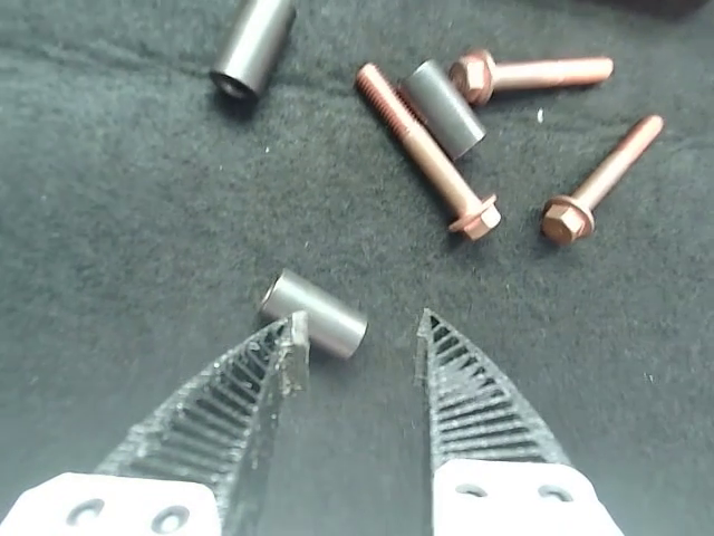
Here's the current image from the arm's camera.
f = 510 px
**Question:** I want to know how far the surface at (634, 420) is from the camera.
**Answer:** 209 millimeters

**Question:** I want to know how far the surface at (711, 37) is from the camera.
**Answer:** 231 millimeters

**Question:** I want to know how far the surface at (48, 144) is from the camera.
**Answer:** 159 millimeters

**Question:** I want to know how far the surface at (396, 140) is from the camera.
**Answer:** 187 millimeters

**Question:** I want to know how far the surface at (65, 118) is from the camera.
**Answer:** 161 millimeters

